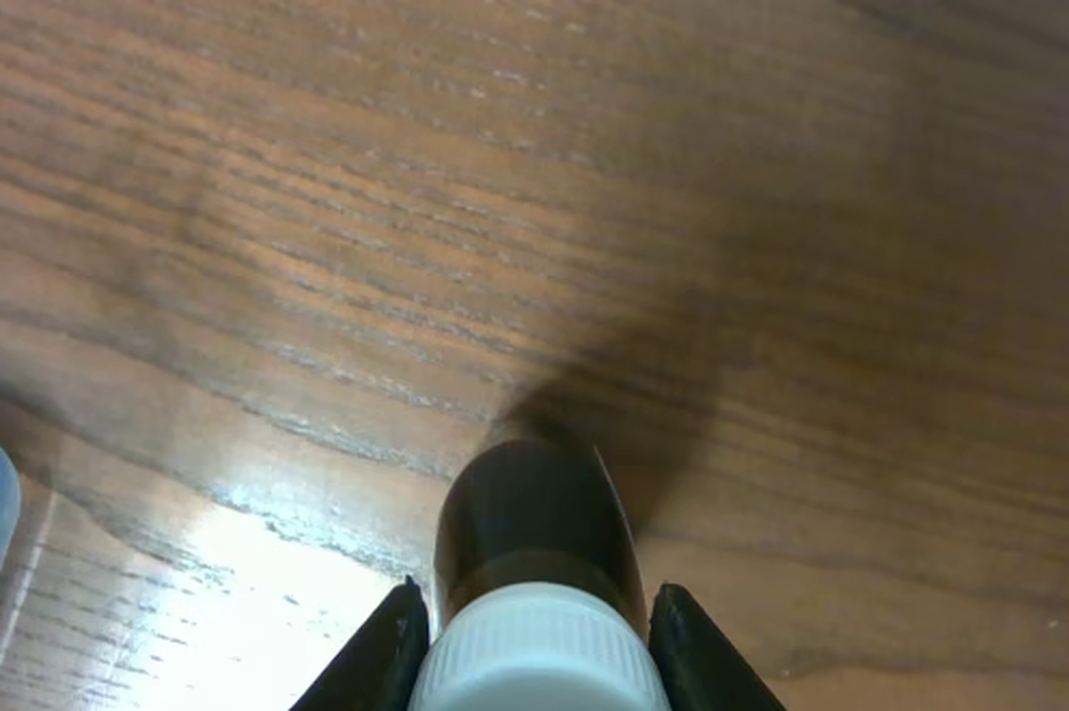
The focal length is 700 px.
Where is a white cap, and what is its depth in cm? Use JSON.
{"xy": [539, 699], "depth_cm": 6.7}
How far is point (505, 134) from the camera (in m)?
0.174
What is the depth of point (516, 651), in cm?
6.8
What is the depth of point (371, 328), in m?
0.176
